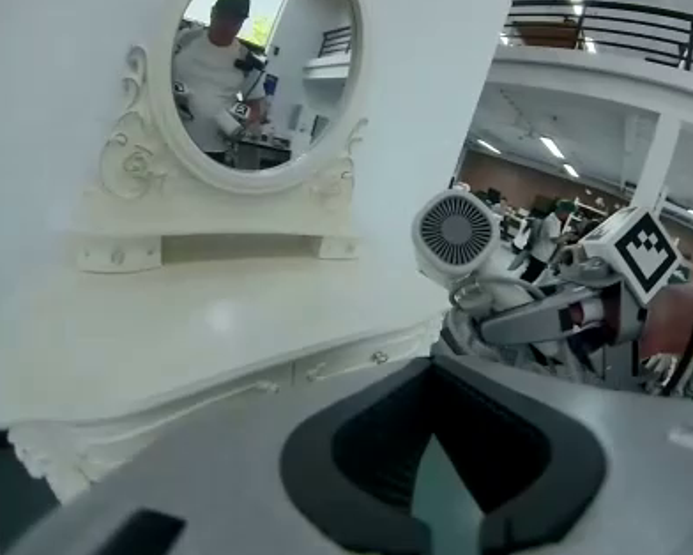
Question: What is the distance between the camera and pixel (540,38) in centimetres? No need to be exact.
Answer: 181

Question: what is distance of pixel (437,370) to the camera
Report lengths in centimetres. No need to be exact.
Answer: 10

Question: Please report the distance between the lens and pixel (354,101). Report lengths in centimetres. No need to be exact.
Answer: 67

Question: Tell me: pixel (492,283) or pixel (205,167), which is nearer the camera?
Answer: pixel (492,283)

Question: Quick one: pixel (469,273) or pixel (582,27), which is farther out from the camera?
Answer: pixel (582,27)

Question: I want to know how far pixel (582,27) is from pixel (205,167). Report lengths in centimetres. No need to be exact.
Answer: 389

